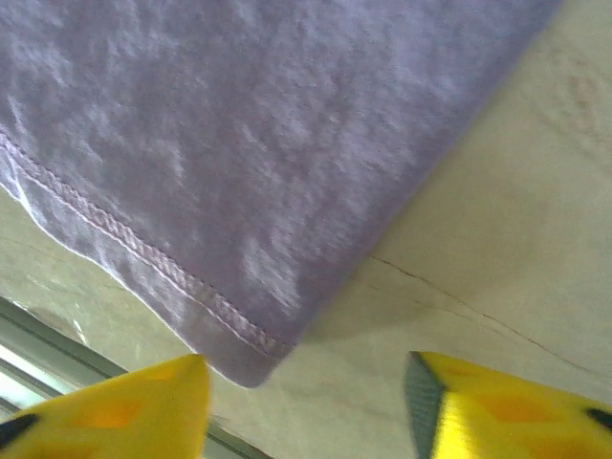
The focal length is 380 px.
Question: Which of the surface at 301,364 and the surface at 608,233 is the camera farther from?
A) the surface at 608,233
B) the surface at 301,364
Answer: B

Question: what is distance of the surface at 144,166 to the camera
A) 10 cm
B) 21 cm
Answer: A

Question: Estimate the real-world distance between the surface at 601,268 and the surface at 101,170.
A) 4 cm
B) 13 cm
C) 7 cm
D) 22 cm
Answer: B

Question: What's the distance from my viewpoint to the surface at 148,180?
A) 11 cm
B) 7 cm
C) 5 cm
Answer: A

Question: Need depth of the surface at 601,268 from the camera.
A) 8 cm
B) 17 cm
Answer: A

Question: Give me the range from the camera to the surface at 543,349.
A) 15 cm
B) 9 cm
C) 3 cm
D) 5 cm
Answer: B

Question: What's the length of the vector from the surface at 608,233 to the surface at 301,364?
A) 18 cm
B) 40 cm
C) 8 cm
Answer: C

